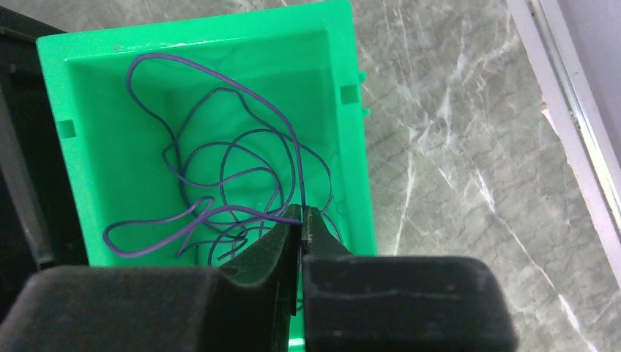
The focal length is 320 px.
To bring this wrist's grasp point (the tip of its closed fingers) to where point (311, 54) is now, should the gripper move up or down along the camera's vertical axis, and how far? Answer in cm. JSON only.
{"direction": "up", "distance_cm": 7.7}

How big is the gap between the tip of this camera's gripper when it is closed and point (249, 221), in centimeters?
6.6

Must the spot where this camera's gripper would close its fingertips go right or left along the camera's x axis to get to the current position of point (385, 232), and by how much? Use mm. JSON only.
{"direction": "right", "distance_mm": 52}

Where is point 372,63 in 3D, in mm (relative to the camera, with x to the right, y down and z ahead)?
(35, -69, 197)

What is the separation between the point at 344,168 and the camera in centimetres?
12.6

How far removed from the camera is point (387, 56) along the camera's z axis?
19.6cm

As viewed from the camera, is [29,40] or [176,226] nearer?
[29,40]

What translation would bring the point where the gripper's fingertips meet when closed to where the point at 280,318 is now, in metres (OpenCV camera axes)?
(-0.004, 0.019, -0.065)

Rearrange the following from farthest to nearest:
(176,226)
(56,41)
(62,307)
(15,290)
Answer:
1. (15,290)
2. (176,226)
3. (56,41)
4. (62,307)

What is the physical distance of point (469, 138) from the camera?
204 millimetres

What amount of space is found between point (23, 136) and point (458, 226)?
0.23 m

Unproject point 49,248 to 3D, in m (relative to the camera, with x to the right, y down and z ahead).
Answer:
(-0.109, 0.030, 0.128)

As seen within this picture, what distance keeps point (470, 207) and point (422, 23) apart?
0.401 ft

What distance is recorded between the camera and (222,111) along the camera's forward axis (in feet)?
0.64

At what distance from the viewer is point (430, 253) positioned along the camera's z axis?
21.5 centimetres

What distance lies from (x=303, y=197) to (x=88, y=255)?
109 mm

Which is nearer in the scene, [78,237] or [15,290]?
[78,237]

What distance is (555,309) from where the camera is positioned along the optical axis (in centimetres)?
22.2

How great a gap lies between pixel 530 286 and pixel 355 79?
202 mm

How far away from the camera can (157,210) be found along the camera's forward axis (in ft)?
0.55

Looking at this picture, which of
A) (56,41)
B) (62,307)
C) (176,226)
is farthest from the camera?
(176,226)

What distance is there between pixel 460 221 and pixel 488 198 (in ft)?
0.08

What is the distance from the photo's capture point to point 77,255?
138mm

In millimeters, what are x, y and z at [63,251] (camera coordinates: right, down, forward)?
(-107, 32, 133)

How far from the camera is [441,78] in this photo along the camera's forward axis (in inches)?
7.82

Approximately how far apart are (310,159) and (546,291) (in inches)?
7.45

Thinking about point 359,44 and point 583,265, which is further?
point 583,265
